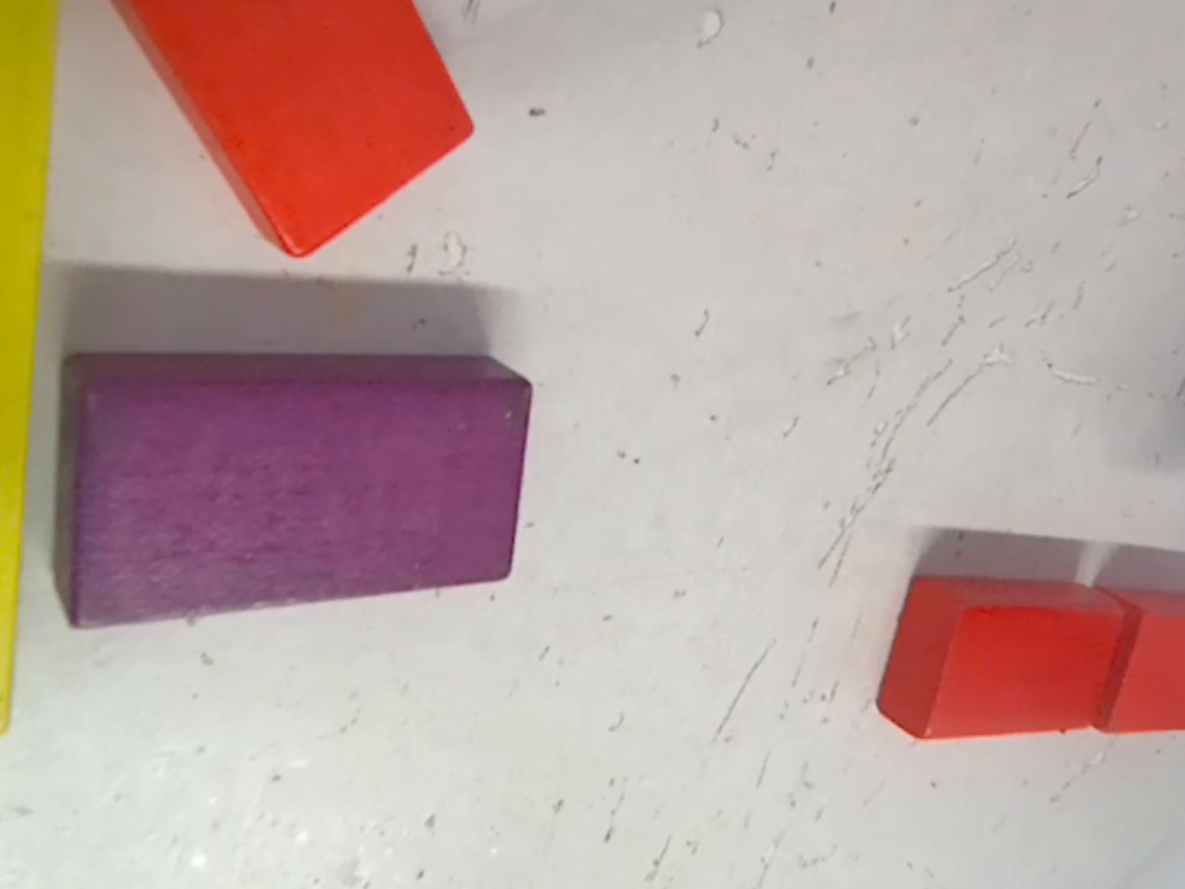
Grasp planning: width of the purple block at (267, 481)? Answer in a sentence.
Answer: It's about 3.0cm across.
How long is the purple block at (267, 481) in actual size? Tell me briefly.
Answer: Looks like 5.7cm.
